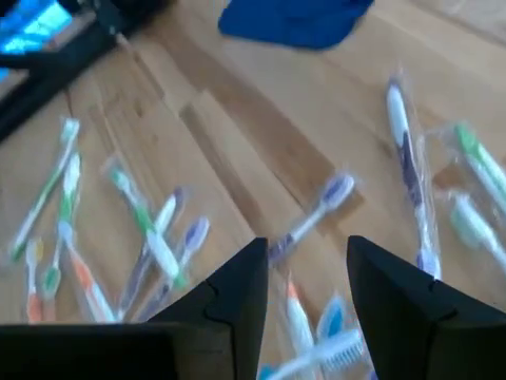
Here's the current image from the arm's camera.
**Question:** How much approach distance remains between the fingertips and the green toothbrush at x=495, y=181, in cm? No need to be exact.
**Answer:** about 12 centimeters

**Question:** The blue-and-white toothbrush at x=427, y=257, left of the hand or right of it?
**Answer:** right

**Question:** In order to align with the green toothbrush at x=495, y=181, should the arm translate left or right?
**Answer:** right

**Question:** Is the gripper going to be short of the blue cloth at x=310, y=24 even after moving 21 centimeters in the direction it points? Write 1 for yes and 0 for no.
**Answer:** 1

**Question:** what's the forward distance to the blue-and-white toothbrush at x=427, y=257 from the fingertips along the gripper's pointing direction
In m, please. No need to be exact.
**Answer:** about 0.10 meters

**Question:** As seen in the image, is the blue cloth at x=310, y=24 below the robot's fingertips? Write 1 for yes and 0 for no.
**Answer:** 0

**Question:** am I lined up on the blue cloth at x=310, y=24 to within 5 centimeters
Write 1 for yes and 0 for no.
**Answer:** 0

